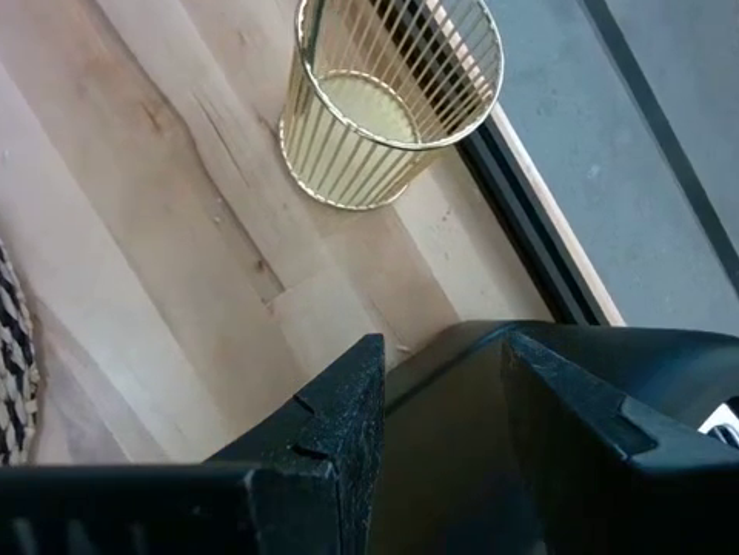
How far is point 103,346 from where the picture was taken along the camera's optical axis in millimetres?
241

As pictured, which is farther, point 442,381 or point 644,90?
point 644,90

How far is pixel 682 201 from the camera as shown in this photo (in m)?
1.35

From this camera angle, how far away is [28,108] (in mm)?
246

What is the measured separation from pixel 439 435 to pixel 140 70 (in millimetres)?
227

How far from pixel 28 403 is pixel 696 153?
165.2cm

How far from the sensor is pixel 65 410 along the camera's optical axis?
0.23 m

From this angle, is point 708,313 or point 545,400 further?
point 708,313

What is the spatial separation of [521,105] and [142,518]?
137.5 cm

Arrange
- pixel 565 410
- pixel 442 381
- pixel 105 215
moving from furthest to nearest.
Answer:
pixel 105 215
pixel 442 381
pixel 565 410

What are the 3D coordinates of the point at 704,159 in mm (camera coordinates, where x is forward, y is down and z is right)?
(1389, -346, 981)

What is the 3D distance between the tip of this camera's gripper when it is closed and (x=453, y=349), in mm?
124

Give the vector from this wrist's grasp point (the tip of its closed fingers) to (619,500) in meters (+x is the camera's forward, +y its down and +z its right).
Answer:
(-0.047, 0.010, 0.013)

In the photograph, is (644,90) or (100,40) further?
(644,90)

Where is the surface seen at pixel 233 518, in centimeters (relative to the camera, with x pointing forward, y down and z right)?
(3.6, 1.7, -1.0)

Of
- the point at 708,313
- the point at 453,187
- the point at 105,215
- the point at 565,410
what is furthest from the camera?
the point at 708,313

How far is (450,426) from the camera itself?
176 millimetres

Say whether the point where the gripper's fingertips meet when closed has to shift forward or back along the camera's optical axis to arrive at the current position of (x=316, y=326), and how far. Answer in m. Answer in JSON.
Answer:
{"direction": "forward", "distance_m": 0.156}

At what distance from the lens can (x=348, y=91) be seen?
0.919 feet

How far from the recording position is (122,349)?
0.24m

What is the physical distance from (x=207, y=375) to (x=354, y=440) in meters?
0.20

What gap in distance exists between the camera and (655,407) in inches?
4.73

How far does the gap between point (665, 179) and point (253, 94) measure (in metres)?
1.41

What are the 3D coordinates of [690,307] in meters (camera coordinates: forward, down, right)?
(1.321, 0.083, 0.890)

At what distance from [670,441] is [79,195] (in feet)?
0.86

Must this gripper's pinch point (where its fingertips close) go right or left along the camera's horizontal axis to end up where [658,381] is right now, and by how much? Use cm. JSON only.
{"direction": "right", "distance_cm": 5.5}

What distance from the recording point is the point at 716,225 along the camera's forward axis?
1.37 meters
